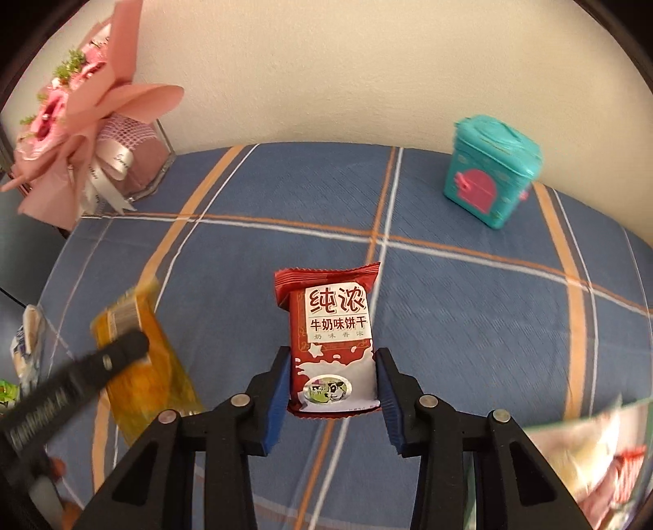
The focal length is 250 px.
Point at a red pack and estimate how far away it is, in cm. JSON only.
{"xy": [330, 338], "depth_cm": 11.2}
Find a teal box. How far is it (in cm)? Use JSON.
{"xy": [489, 171], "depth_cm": 16.4}
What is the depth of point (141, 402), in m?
0.100
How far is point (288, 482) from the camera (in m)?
0.134
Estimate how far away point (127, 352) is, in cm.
10.4
